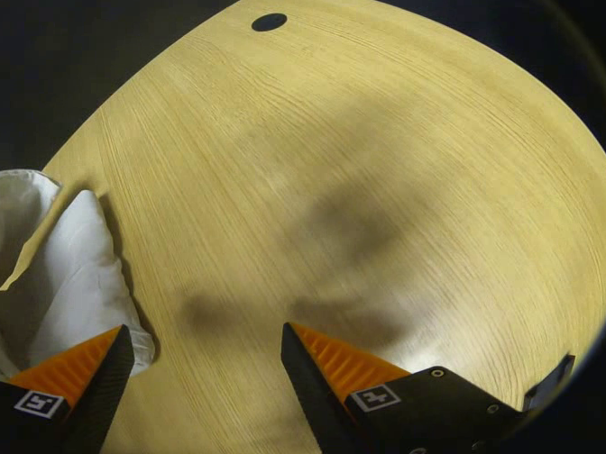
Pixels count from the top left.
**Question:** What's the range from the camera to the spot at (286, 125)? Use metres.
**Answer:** ~0.249 metres

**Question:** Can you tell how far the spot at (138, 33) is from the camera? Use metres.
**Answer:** ~0.310 metres

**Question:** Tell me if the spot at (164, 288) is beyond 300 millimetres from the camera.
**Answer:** Nope

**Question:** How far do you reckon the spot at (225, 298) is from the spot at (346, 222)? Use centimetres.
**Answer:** ~11.3 centimetres

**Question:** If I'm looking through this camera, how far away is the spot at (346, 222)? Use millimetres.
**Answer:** ~209 millimetres

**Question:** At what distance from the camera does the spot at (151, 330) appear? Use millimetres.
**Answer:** ~221 millimetres

